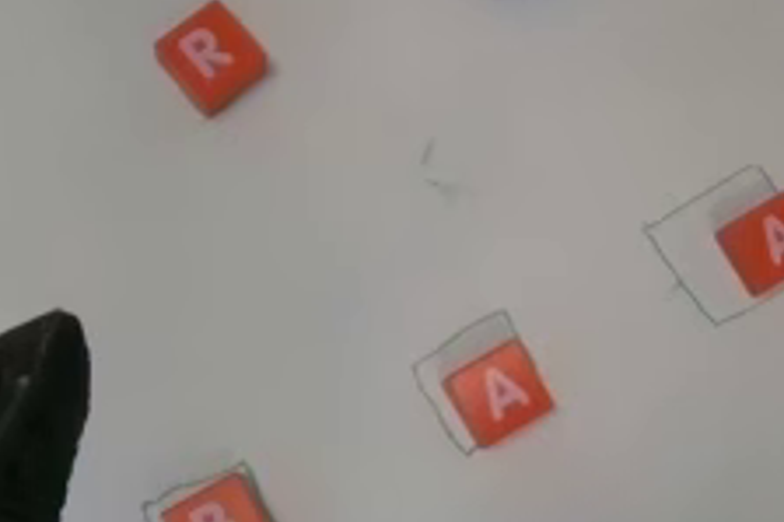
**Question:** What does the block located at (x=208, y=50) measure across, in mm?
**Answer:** 32 millimeters.

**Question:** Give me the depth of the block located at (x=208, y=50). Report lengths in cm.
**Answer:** 41.0 centimeters.

